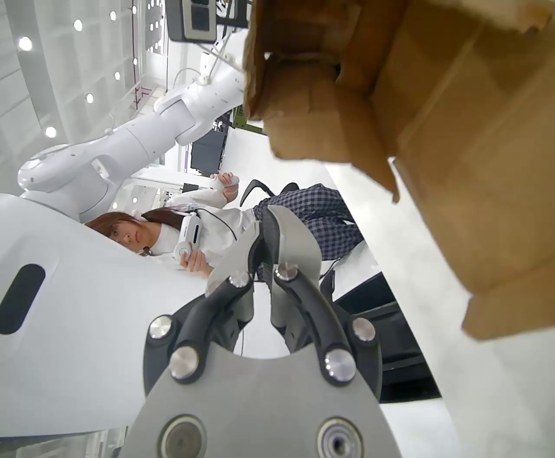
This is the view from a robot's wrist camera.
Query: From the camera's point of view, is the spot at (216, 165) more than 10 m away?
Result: no
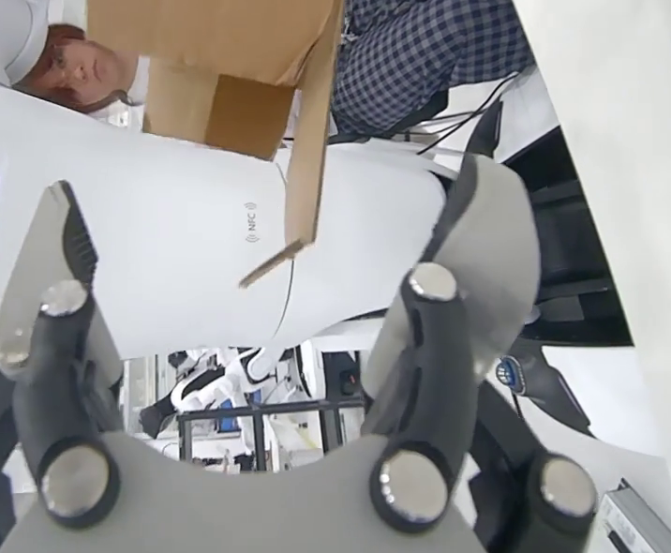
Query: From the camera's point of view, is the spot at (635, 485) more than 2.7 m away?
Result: no
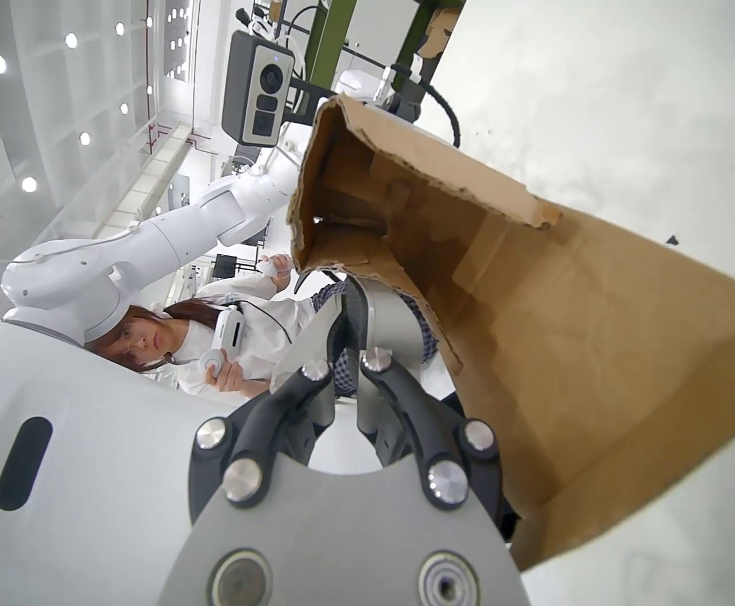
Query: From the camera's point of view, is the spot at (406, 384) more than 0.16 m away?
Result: no
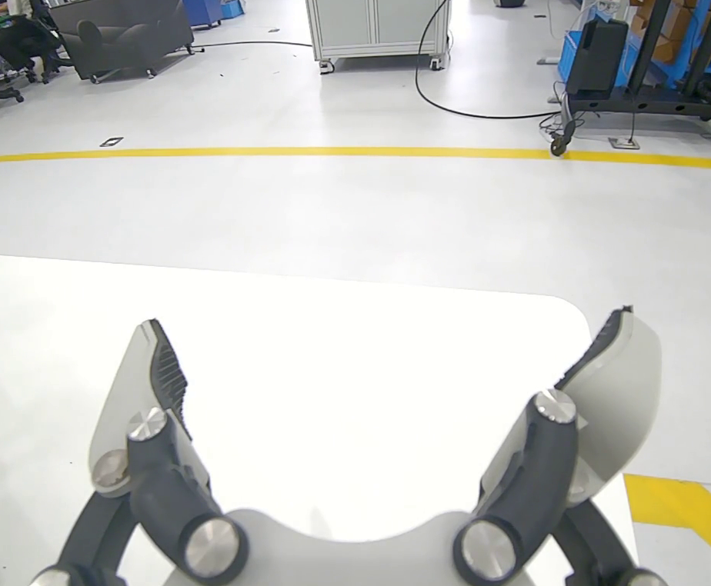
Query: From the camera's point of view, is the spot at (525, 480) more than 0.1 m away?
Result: no
